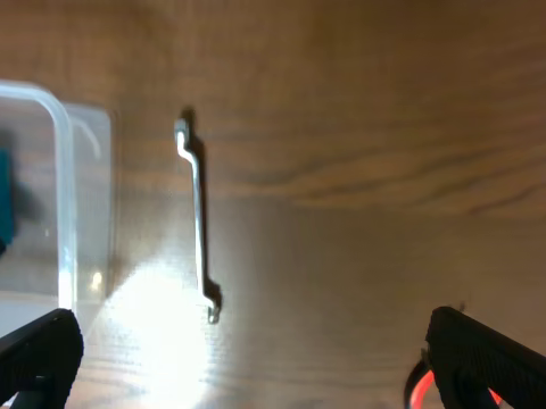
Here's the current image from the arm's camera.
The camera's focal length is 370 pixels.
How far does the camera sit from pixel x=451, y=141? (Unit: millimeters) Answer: 290 mm
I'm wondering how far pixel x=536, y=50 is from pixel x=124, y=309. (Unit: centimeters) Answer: 37.5 cm
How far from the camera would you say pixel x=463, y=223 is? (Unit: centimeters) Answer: 30.6 cm
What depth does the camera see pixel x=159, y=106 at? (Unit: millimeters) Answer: 268 mm
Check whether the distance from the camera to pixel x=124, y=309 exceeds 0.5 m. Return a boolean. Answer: False
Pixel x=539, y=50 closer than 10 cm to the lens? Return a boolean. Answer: False
